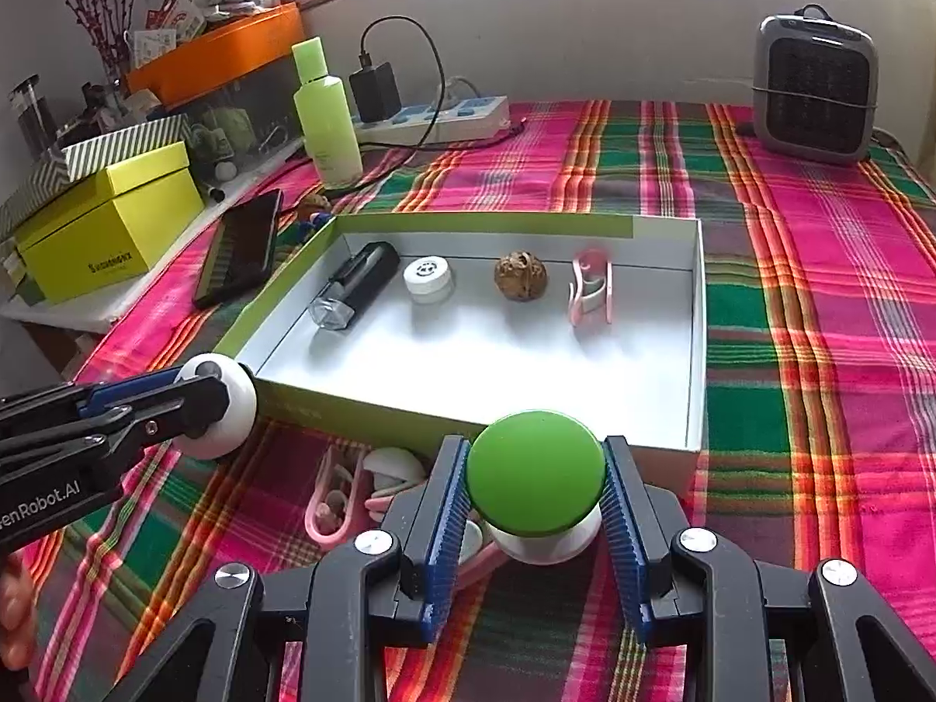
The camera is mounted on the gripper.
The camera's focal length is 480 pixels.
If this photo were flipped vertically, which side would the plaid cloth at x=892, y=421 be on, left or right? Right
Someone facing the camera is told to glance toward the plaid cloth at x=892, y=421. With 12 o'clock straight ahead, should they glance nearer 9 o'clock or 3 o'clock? 9 o'clock
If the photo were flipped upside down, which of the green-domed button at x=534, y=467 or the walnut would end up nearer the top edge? The green-domed button
